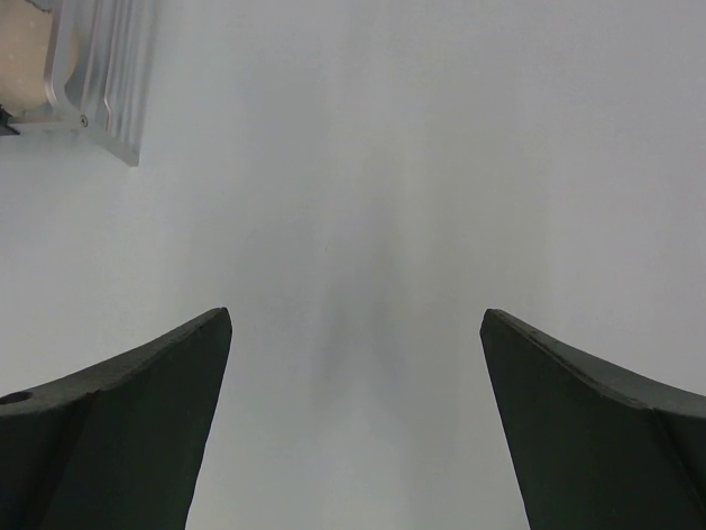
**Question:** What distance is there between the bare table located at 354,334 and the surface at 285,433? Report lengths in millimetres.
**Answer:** 85

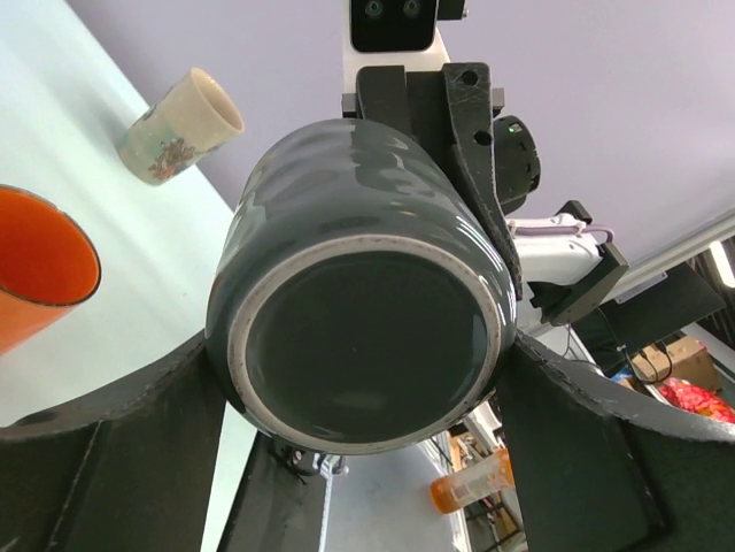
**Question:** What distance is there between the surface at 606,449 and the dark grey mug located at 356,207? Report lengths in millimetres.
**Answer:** 69

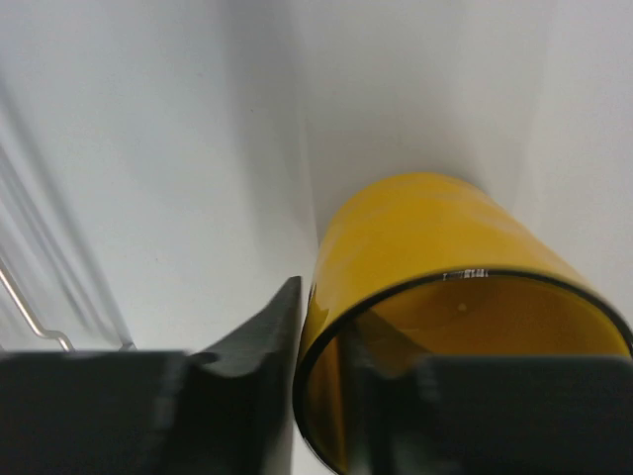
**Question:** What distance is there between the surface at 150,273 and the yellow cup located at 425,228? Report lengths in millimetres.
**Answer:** 138

